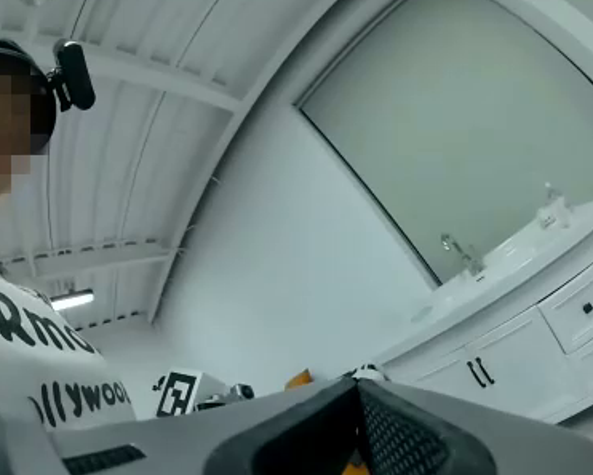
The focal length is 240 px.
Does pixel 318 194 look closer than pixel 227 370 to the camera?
Yes

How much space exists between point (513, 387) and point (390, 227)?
3.467 feet

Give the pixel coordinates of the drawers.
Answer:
[589, 306]

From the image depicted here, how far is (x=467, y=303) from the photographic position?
62.0cm

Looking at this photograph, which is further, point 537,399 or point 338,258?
point 338,258

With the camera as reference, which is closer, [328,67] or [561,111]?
[561,111]

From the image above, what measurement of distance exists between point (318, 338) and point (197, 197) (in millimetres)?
1752

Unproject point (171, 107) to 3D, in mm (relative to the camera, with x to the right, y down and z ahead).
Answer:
(-1024, -1017, 1824)

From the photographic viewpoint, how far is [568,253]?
43.1 cm

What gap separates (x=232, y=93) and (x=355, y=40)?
104.6cm

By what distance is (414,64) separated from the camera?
4.289 ft

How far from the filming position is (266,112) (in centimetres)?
195.7

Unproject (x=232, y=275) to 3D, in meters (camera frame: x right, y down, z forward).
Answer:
(-0.597, 0.345, 2.270)

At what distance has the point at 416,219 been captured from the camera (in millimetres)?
1352

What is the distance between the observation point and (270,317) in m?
1.96

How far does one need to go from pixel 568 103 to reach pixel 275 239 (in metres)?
2.15

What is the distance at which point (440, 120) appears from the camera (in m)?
1.23

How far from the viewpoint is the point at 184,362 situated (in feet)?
10.75
